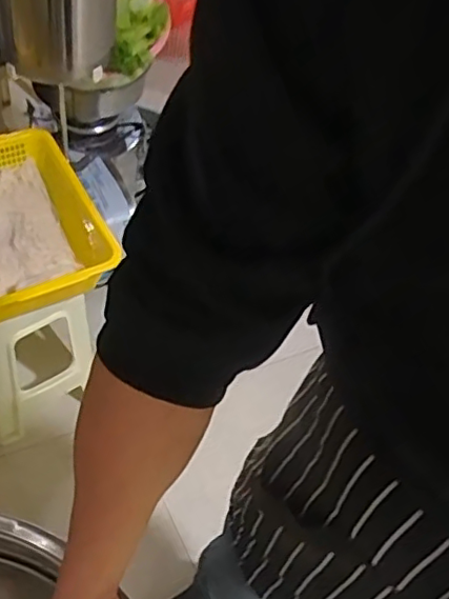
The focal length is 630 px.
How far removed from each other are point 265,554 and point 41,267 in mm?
744

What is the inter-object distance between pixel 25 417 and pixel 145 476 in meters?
1.067

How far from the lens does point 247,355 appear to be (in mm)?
386

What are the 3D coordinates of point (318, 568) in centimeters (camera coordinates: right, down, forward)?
(8.0, 23.4, 53.5)

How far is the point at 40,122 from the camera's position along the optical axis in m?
1.502

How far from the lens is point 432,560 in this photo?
1.352ft

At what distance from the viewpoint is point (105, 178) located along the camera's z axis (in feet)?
4.418

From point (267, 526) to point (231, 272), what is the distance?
34.5 centimetres

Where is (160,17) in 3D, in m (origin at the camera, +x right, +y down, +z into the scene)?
(-0.134, -0.519, 1.289)

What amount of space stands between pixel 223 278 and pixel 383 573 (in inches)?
10.75

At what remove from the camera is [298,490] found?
541mm

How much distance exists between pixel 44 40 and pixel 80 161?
0.325 meters

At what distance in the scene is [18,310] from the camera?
1.072m

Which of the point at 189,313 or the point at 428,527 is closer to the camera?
the point at 189,313

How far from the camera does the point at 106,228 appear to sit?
1336 millimetres

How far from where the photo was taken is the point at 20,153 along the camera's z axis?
1.269 metres

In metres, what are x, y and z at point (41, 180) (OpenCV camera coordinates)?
(-0.378, -0.238, 1.292)

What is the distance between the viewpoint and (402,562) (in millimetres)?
432

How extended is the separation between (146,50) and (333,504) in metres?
1.013

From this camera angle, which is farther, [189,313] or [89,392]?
[89,392]
